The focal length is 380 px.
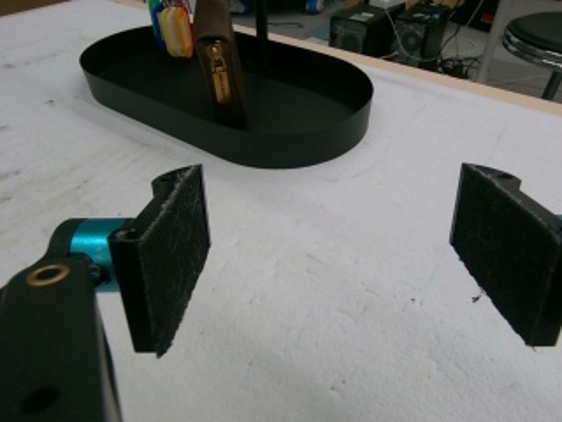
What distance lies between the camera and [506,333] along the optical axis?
7.03 inches

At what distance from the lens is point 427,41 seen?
5.094 ft

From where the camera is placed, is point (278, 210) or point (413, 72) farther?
point (413, 72)

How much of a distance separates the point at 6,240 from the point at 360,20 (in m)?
1.51

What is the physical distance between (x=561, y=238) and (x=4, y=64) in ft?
1.78

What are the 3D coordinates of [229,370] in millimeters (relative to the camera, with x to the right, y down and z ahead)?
(-23, 71, 172)

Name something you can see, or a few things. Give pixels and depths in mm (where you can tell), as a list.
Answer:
- brown zip pouch (218, 62): 268 mm
- black oval tray (315, 123)

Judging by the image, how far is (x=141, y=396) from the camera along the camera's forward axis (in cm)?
16.5

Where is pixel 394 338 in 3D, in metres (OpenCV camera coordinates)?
(0.054, 0.061, 0.179)

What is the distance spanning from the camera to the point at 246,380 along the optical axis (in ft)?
0.55

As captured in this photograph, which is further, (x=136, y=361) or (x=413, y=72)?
(x=413, y=72)

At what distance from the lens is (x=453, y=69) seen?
1819mm

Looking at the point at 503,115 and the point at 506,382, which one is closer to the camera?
the point at 506,382

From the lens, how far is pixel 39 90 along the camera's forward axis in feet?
1.27

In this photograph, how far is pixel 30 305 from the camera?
0.06 m

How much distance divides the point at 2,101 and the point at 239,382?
1.197 ft

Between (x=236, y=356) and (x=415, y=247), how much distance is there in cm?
11.8

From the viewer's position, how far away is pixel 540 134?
0.31 meters
